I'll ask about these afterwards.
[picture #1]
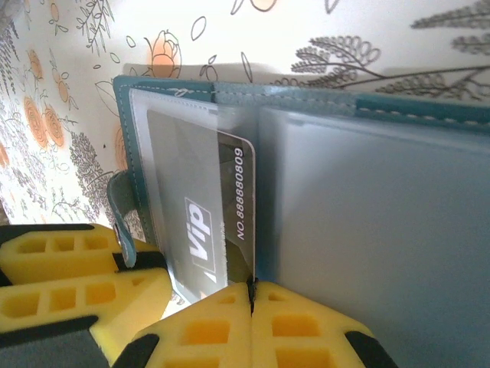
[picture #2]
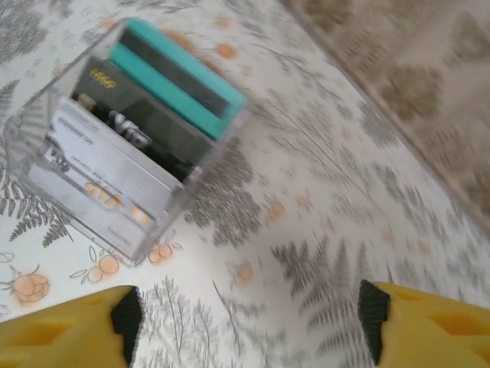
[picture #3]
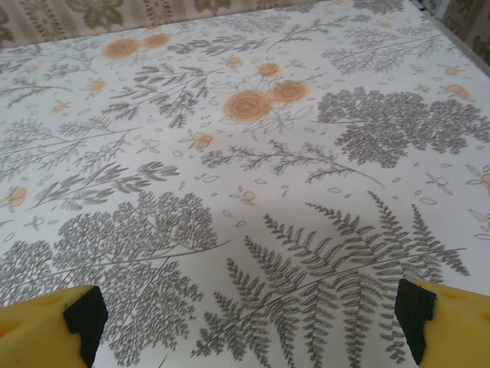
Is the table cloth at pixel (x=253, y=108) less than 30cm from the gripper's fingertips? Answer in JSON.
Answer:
{"value": true}
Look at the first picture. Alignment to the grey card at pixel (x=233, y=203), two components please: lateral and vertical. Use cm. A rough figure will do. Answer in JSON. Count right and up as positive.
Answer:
{"right_cm": 0, "up_cm": 3}
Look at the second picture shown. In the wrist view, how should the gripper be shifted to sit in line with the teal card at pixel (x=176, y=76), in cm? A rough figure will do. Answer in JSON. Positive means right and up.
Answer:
{"right_cm": -4, "up_cm": 5}
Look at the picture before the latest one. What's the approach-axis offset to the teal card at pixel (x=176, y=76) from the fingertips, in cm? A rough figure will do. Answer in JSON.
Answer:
{"value_cm": 13}
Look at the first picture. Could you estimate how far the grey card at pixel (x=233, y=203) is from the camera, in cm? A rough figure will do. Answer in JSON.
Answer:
{"value_cm": 9}
